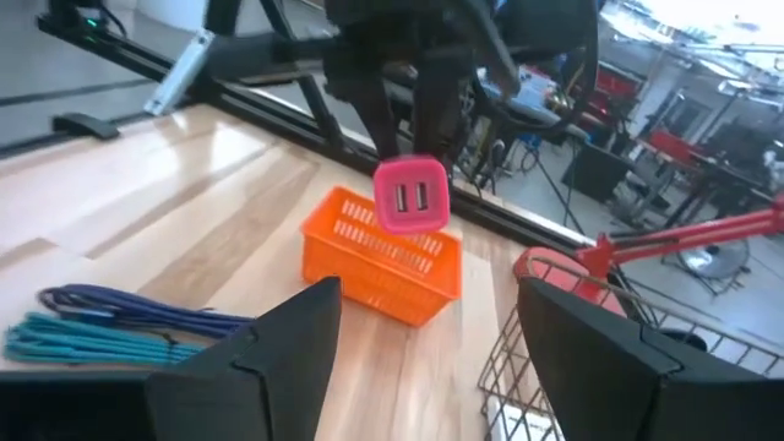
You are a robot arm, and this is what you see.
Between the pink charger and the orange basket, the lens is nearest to the pink charger.
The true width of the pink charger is 1.3 inches.
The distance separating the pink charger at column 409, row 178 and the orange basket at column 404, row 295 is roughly 7.9 inches.
